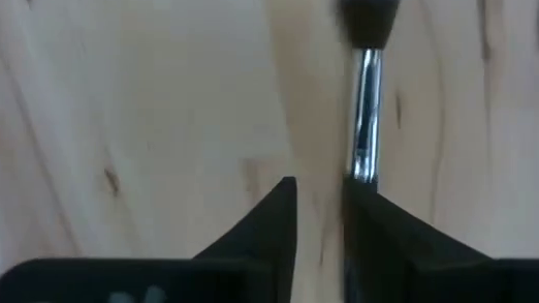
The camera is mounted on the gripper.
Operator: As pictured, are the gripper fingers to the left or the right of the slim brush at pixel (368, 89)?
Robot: Left
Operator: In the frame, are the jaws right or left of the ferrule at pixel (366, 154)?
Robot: Left
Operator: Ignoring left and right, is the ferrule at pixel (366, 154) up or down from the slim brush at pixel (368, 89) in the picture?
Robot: Down
